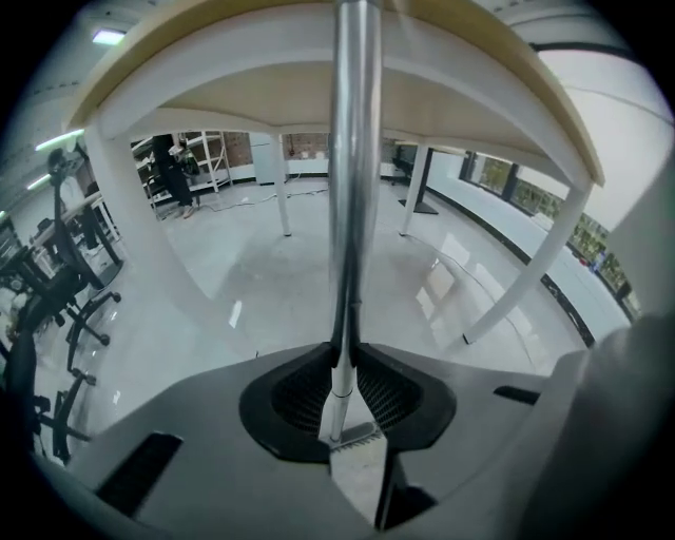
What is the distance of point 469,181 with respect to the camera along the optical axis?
196.5cm

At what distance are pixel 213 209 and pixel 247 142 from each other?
168.0 cm

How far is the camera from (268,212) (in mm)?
1429

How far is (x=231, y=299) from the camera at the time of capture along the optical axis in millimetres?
668

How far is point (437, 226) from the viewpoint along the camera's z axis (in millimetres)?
1418

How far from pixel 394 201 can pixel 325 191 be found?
921mm

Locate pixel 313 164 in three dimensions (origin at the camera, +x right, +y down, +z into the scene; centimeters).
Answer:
(-47.0, -201.1, 268.5)

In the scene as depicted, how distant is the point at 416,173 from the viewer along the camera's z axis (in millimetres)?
908

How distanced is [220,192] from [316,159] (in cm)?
180.7

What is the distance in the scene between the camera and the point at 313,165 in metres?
2.701

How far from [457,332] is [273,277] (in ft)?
2.990

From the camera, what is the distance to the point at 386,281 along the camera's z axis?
80.8 centimetres

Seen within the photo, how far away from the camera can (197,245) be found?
39.32 inches

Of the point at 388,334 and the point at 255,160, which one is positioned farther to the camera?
the point at 255,160

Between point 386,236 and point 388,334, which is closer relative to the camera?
point 388,334

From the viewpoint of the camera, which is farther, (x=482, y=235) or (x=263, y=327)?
(x=482, y=235)

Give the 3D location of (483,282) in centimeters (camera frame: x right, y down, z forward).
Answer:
(96.0, 8.0, 84.5)

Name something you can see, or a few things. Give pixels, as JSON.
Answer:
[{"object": "wooden table", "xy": [496, 74]}]
